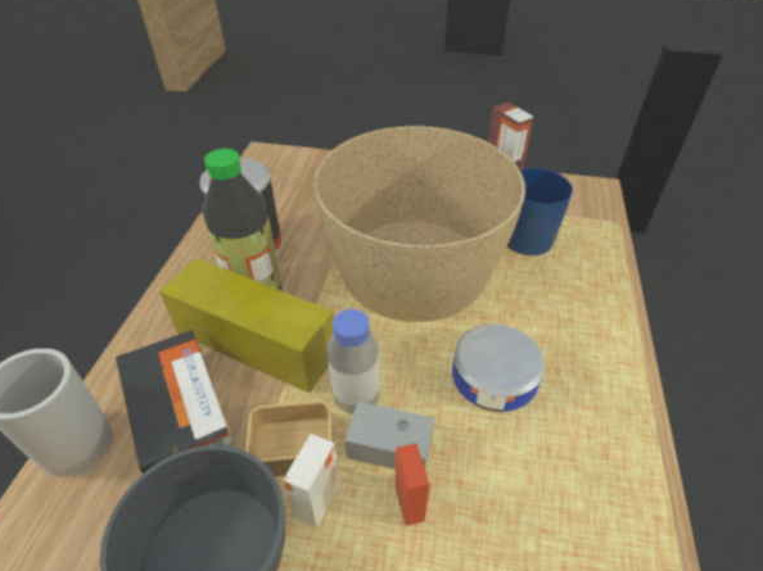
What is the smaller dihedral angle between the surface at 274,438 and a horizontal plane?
Around 0°

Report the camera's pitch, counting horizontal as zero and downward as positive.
Around 45°

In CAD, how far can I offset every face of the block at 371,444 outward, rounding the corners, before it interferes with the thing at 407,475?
Around 0.8 cm

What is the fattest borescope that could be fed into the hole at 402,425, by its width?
Around 1.1 cm

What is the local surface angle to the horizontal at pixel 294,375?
Around 90°

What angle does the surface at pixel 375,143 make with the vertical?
Around 4°

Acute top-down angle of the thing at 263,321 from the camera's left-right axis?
Around 28°

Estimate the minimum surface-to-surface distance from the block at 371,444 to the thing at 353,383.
Around 0.6 cm

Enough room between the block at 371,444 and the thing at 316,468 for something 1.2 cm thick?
Yes

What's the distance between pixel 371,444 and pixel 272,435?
Around 9.7 cm

